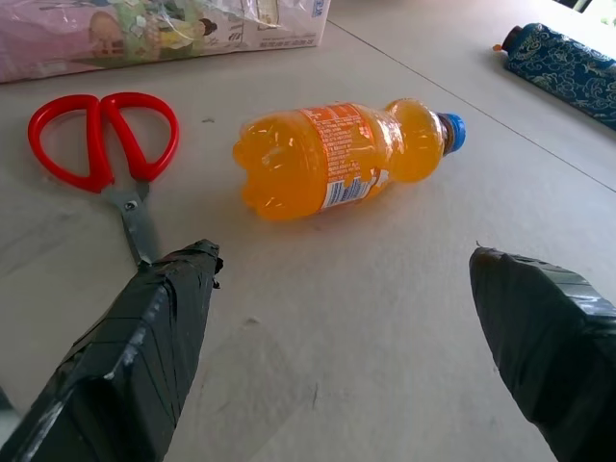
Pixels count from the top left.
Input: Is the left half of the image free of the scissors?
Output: no
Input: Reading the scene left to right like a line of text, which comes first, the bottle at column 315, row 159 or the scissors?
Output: the scissors
